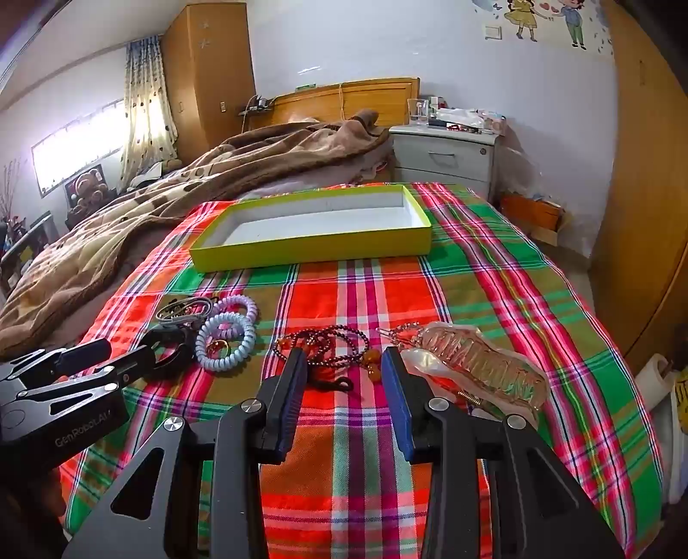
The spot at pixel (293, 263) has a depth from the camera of 28.7 centimeters.
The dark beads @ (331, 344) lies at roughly 19.6 centimeters from the camera.
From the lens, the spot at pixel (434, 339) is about 13.7 centimeters away.
